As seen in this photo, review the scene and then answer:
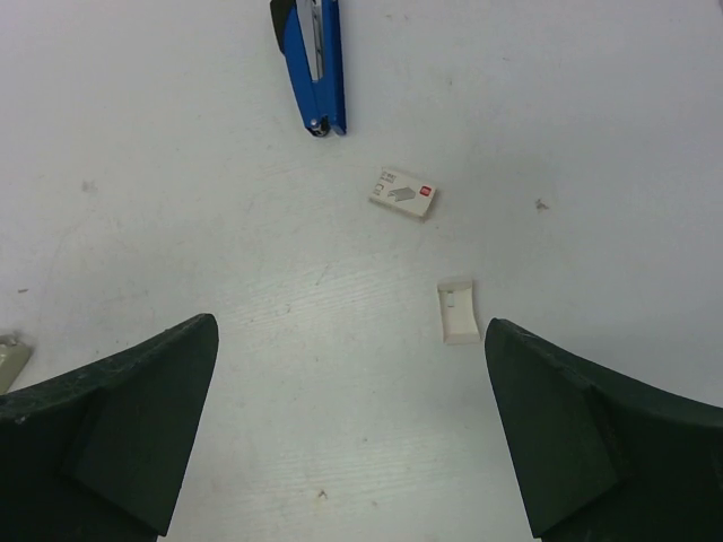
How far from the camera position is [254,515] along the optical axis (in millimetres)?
393

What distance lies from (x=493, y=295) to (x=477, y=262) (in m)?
0.03

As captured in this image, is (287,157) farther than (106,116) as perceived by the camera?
No

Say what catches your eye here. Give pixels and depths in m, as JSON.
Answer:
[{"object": "small cream tray", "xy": [458, 312], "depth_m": 0.380}, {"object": "blue stapler", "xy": [314, 62], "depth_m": 0.408}, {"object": "small white box", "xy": [403, 193], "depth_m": 0.385}]

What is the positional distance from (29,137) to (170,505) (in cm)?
52.5

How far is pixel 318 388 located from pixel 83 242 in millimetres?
289

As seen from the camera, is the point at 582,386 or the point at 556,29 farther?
the point at 556,29

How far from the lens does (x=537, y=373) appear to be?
0.349ft

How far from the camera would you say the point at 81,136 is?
0.47m

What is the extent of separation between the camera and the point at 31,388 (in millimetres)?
81

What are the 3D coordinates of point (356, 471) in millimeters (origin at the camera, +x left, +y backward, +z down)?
(2, -382, 174)

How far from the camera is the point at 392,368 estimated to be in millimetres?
386

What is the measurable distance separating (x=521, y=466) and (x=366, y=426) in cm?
28.1

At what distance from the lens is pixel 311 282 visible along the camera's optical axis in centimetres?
40.8

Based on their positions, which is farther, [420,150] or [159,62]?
[159,62]

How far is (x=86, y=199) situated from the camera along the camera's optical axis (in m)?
0.46

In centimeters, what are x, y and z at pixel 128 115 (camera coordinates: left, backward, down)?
(24.2, -46.3, -16.1)

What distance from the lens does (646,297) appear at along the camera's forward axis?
0.36m
